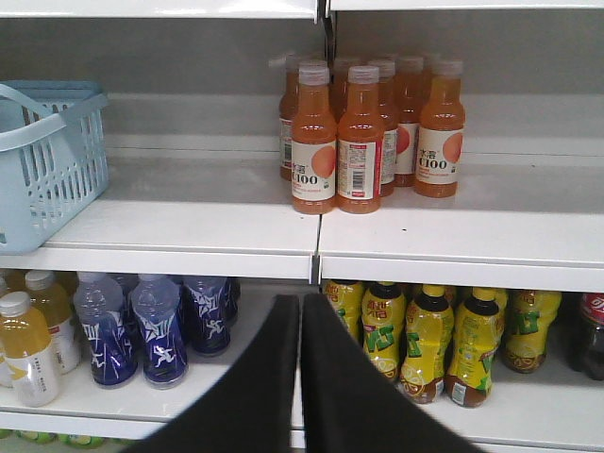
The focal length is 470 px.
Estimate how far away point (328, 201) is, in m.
0.66
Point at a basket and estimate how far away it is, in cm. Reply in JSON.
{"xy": [53, 158], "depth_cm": 58.6}
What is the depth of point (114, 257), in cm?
58.5
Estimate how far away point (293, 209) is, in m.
0.68
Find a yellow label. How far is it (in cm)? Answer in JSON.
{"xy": [428, 327], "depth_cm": 66.7}
